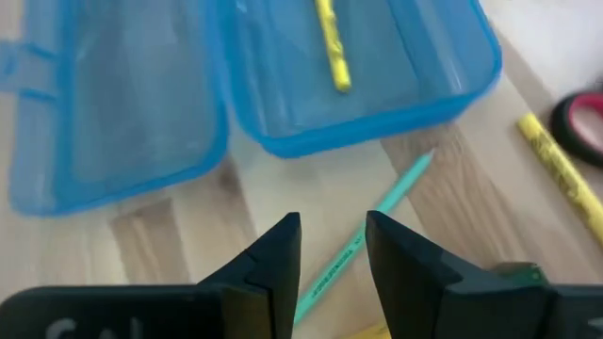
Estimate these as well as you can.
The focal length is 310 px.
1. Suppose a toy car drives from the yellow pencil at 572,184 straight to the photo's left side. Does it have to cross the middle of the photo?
yes
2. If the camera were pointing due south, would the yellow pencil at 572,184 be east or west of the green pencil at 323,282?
west
